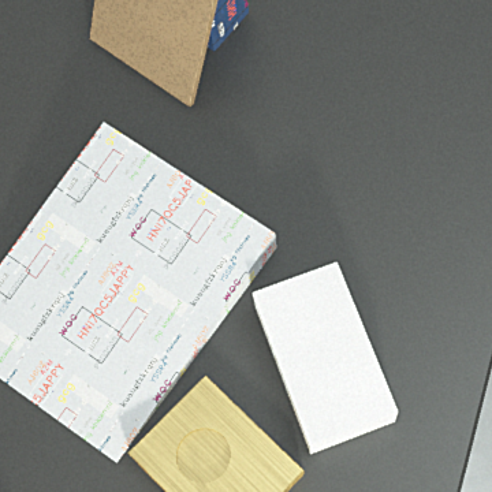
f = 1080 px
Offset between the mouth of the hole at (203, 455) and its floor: 3 millimetres
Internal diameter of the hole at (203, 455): 26 millimetres
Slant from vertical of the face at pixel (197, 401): 90 degrees
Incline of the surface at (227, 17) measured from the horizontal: 90 degrees
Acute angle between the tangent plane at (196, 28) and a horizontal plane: 64 degrees
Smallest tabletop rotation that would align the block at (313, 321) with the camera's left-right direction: 71 degrees
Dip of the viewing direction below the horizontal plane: 70 degrees
